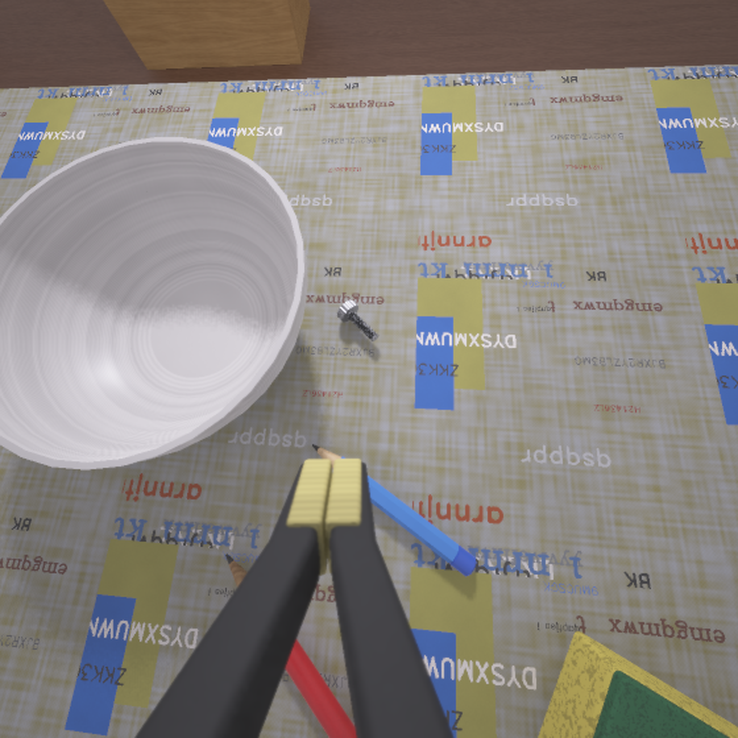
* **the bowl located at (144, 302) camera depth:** 8.2 inches.
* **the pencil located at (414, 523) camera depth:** 6.3 inches.
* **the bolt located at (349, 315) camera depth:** 7.6 inches.
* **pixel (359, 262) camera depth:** 8.4 inches.
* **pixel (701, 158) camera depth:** 8.5 inches.
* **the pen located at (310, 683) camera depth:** 5.8 inches.
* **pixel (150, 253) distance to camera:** 8.1 inches.
